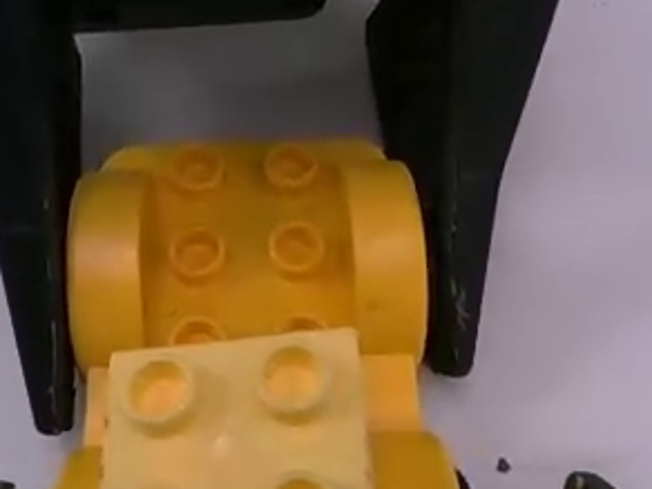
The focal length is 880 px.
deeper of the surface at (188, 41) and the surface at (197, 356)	surface at (188, 41)
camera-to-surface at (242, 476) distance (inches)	4.2
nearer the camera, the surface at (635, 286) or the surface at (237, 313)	surface at (237, 313)
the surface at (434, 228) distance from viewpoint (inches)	5.6
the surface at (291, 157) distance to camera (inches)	5.7
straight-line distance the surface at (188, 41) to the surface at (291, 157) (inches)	2.4
